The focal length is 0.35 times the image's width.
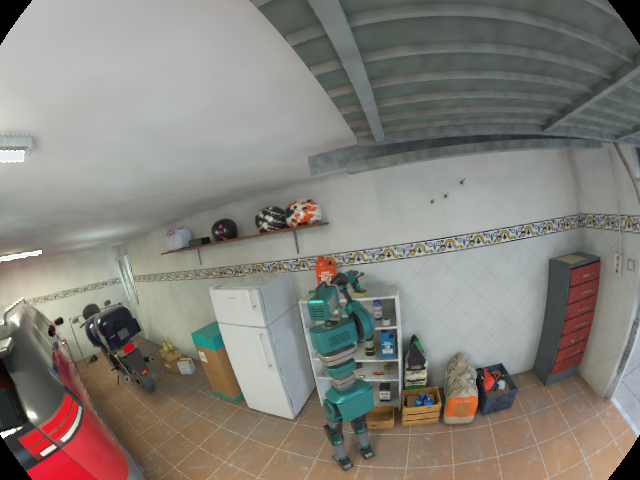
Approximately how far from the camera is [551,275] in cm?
121.5

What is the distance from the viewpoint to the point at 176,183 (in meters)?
1.211

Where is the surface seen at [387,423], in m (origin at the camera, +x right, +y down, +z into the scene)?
(0.566, 1.539, 1.395)

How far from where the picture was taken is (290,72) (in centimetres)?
50.1

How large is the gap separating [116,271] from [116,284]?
11.82 inches

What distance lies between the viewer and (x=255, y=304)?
5.258 feet

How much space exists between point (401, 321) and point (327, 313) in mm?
1179

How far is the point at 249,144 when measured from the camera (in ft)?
3.127

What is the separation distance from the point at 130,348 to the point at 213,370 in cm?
110.0

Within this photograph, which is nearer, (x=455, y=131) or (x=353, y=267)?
(x=455, y=131)

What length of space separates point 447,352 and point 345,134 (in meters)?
1.991

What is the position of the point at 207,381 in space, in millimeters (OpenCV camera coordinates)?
(-1520, 1912, 2369)

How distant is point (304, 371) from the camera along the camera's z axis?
6.628 ft

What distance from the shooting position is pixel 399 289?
1.796 meters

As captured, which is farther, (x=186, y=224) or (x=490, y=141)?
(x=186, y=224)

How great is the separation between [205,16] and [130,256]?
496.2cm

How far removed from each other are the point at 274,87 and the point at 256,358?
1.883 meters

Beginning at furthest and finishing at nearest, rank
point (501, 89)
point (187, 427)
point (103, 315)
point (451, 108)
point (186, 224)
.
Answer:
point (186, 224) > point (103, 315) > point (187, 427) > point (451, 108) > point (501, 89)

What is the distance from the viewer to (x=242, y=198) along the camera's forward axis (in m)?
2.222

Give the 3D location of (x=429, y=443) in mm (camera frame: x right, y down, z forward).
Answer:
(853, 1586, 1097)

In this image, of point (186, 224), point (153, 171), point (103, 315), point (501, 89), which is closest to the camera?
point (501, 89)

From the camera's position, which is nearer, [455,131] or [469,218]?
[455,131]

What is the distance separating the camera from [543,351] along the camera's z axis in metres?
1.196
